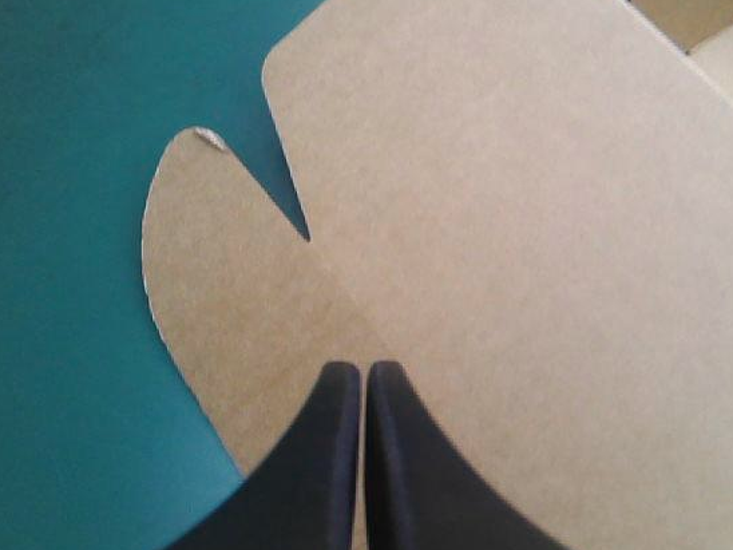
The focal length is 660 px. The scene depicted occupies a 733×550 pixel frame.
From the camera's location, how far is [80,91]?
38.8 cm

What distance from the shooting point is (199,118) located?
37.7 centimetres

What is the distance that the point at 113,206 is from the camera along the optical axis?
0.367 meters

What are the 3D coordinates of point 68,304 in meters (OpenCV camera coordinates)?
(-0.159, 0.016, 0.354)

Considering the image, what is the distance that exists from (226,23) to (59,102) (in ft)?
0.361

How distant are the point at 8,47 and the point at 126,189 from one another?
0.422 ft

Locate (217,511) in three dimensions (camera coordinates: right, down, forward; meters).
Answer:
(-0.016, 0.026, 0.075)

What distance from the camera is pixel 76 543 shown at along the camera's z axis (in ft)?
1.060

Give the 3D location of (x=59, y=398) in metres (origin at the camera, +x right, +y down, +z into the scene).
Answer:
(-0.157, 0.063, 0.342)

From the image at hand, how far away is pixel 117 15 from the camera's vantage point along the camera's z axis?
402 millimetres

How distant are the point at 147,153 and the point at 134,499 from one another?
7.25 inches

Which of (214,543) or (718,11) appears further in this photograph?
(718,11)

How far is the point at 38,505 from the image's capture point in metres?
0.329

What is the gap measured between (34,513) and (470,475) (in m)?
0.313

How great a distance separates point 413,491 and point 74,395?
307 mm

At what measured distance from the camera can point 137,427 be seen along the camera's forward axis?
0.335 meters

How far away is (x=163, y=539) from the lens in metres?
0.322

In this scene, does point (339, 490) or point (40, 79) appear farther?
point (40, 79)

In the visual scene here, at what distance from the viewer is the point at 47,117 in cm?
38.5

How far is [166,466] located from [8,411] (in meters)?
0.089

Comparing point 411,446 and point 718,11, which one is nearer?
point 411,446
